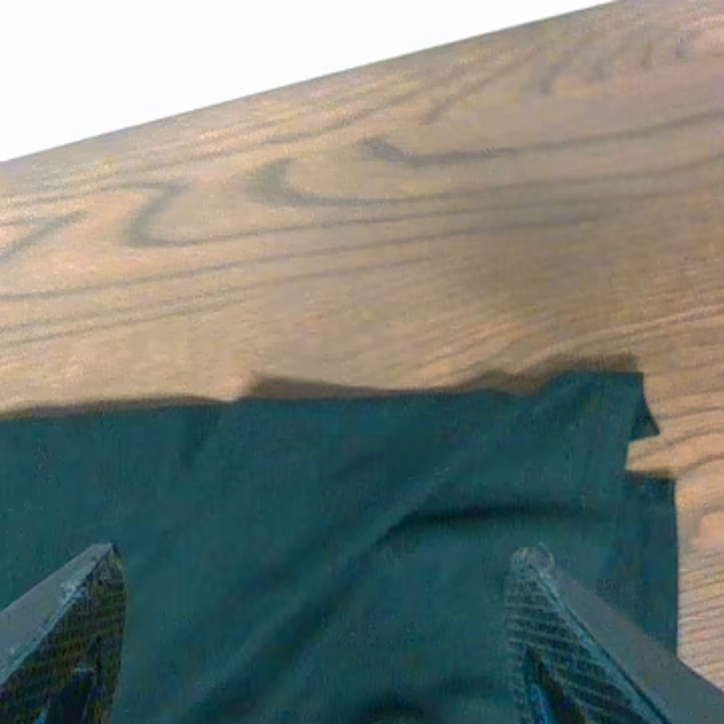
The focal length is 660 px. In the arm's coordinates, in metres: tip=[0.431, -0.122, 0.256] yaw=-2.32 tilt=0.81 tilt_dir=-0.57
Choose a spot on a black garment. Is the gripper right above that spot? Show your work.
Black garment: at (318, 523)
Spot straight below the gripper: (410, 603)
Gap right in the picture ≈ -0.048 m
Gap up in the picture ≈ 0.040 m
Picture right, in the arm's axes = (cos(yaw), sin(yaw)) = (cos(-2.32), sin(-2.32)) = (-0.681, -0.732)
Picture up, in the arm's axes = (-sin(yaw), cos(yaw)) = (0.732, -0.681)
Move = gap right * picture right + gap up * picture up = -0.048 * (-0.681, -0.732) + 0.040 * (0.732, -0.681) = (0.062, 0.008) m
Target = tip + move = (0.431, -0.122) + (0.062, 0.008) = (0.493, -0.114) m
Length of the move = sqrt(0.062^2 + 0.008^2) = 0.063 m
Lined up (within 0.02 m)? 0.063 >= 0.02, so no
